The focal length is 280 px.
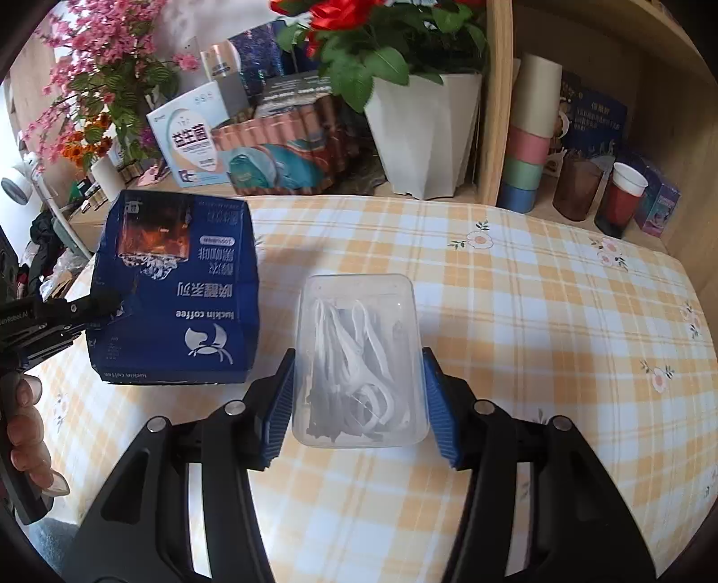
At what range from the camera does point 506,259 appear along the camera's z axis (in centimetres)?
26.3

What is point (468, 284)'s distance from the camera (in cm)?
24.8

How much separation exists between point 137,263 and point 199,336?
7.4 cm

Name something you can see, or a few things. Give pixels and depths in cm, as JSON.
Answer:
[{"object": "tabletop", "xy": [538, 314], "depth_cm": 21.7}]

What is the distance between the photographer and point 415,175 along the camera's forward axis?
1.158 ft

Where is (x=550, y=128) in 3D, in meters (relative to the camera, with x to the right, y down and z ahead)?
(0.240, -0.200, 0.243)

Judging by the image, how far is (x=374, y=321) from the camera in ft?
0.408

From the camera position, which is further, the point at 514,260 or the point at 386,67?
the point at 514,260

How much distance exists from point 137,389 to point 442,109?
1.515 ft

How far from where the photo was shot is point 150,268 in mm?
162

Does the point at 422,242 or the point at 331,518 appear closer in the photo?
the point at 331,518

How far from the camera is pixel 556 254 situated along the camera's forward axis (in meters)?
0.260

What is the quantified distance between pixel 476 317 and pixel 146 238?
0.278 metres

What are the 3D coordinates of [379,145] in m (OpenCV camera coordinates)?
(0.027, -0.197, 0.347)

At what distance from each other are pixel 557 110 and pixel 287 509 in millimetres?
486

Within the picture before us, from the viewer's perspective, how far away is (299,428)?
10.1 cm

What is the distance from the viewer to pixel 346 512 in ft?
0.455

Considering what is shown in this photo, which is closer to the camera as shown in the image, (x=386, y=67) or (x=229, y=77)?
(x=386, y=67)
